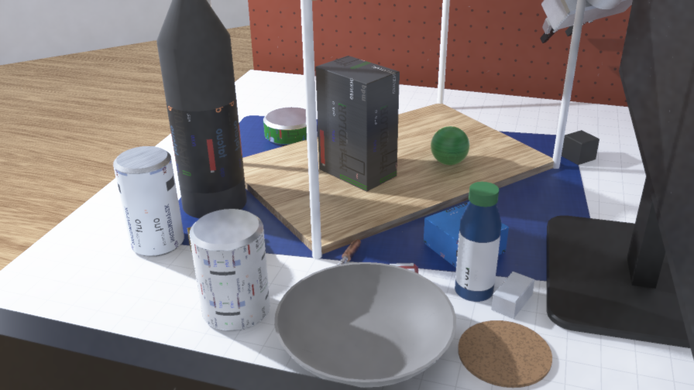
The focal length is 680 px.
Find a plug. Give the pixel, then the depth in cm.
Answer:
(350, 251), 82.2 cm

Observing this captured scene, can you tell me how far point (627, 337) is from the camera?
0.696 meters

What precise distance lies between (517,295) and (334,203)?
0.957 ft

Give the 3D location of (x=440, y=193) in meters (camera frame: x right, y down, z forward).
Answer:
(0.128, -0.002, 0.936)

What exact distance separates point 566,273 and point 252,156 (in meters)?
0.496

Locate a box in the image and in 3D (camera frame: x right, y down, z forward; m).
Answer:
(358,121), at (0.015, -0.097, 0.901)

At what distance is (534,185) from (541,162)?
0.168 feet

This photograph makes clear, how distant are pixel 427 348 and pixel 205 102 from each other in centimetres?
39.5

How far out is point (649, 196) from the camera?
0.722 metres

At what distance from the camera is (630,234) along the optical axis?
84.7 centimetres

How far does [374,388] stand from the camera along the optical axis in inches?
25.48

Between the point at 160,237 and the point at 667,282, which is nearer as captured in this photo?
the point at 667,282

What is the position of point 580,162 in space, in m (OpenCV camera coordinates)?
(0.350, -0.049, 1.026)

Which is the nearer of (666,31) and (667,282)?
(666,31)

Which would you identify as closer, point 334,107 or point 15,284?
point 15,284

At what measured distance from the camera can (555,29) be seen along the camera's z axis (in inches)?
42.72

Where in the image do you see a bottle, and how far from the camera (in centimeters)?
(479, 244), 71.7 centimeters

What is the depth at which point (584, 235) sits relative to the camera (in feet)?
2.777

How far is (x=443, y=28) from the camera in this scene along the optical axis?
1.144m

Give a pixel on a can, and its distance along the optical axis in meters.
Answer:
[231,268], 0.675 meters

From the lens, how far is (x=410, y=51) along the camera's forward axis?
4.372ft
